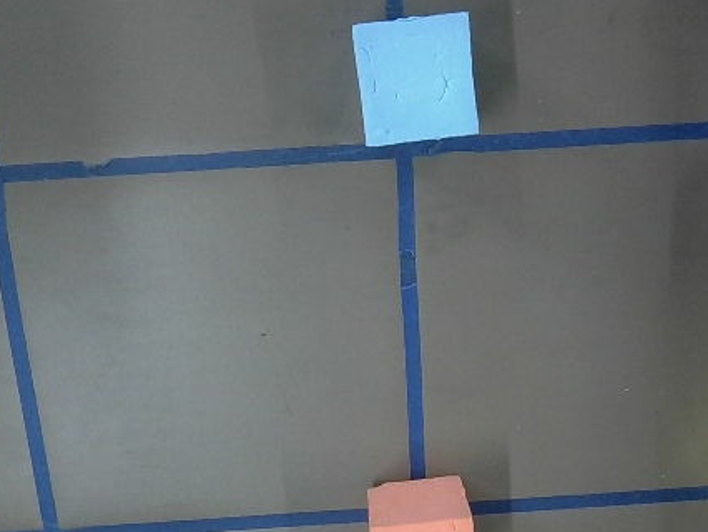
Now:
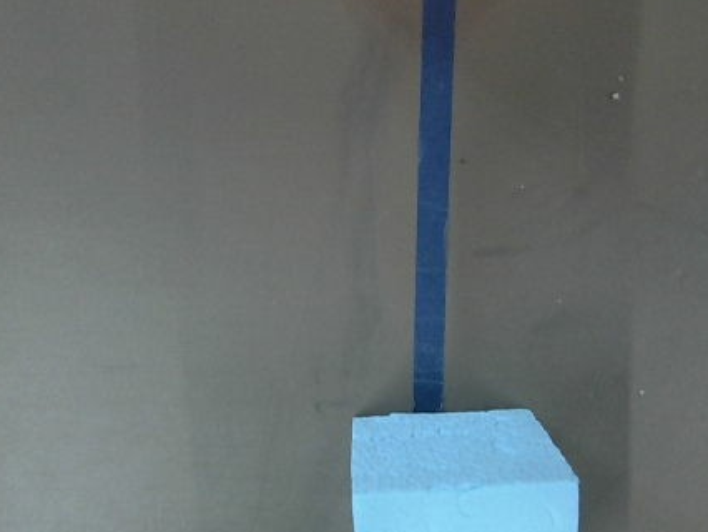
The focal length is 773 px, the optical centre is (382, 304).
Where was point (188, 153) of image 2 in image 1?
out of view
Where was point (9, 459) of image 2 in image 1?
[159, 78]
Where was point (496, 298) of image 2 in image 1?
out of view
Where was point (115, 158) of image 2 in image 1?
out of view
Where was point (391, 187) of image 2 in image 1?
out of view
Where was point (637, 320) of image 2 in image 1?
out of view
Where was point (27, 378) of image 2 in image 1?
[166, 27]
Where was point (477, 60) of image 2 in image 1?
out of view
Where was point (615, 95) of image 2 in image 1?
out of view
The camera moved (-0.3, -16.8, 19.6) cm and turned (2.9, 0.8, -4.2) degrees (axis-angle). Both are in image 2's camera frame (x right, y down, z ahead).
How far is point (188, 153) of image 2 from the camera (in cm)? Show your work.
In image 1: out of view, so can't triangulate
Depth ≈ 23.8 cm
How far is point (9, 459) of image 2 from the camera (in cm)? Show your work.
In image 1: (159, 78)
Lens distortion: small
Without the rotation = (159, 78) rotated by (-2.9, -0.8, 4.2) degrees = (166, 103)
Parallax in y = 103 - 459 = -356 px
Pixels from centre = 103 - 304 = -201 px
Depth = (focal length × move down - pixels from centre × move ahead) / parallax = (773 × (-16.8) - (-201) × 19.6) / (-356) = (-12986.4 - (-3939.6)) / (-356) = -9046.8 / (-356) = 25.4 cm
